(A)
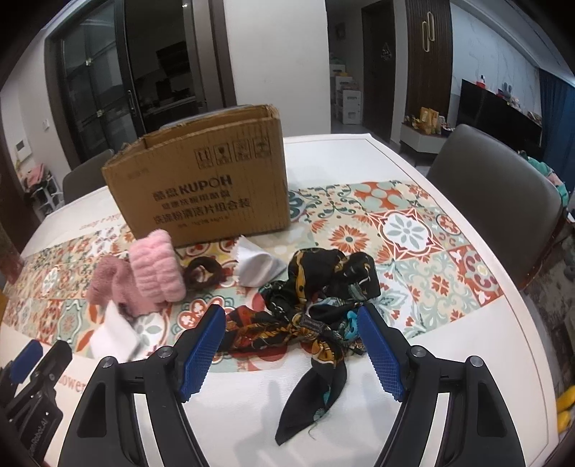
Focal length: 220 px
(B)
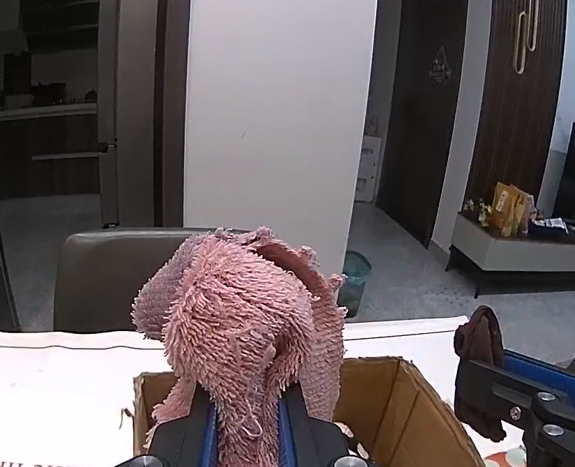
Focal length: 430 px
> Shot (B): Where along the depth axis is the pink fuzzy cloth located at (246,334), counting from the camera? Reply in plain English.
It's about 3.9 in away.
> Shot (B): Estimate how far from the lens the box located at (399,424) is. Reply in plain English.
The depth is 14.2 in.
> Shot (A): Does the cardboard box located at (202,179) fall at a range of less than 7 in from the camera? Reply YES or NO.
NO
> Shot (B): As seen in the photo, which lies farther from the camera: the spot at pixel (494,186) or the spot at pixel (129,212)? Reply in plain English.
That would be the spot at pixel (494,186).
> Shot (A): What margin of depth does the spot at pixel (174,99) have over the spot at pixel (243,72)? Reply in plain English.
By about 62.6 in.
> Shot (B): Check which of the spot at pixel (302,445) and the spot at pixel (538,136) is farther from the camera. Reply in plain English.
The more distant is the spot at pixel (538,136).
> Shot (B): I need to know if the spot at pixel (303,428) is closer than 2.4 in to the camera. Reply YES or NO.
NO
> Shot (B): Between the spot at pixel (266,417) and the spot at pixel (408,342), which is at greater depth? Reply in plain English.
I think the spot at pixel (408,342).
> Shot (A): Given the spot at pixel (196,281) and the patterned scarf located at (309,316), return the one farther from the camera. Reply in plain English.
The farther one is the spot at pixel (196,281).
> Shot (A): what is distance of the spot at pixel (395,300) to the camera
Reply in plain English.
About 8.6 in.
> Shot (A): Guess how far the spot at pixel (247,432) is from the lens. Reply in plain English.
Depth: 5.4 in.
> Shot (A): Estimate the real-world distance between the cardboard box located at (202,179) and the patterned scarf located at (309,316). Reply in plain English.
approx 7.4 in
